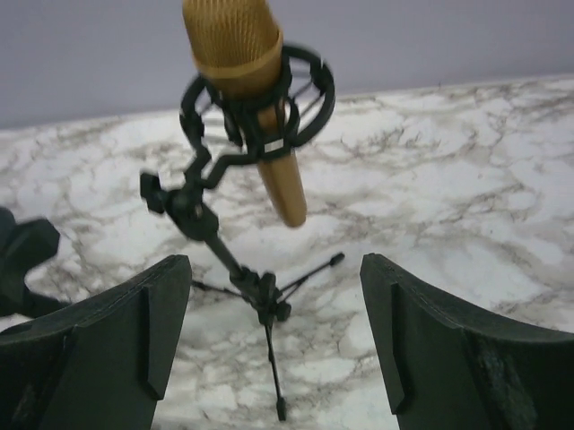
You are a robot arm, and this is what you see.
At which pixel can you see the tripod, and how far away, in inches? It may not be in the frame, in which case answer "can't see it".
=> column 260, row 305, 14.1 inches
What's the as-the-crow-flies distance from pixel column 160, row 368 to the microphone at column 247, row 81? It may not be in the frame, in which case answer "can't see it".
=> About 5.5 inches, straight-line.
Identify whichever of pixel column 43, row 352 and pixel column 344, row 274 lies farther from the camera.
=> The more distant is pixel column 344, row 274.
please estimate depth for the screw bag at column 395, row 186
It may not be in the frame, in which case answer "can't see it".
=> can't see it
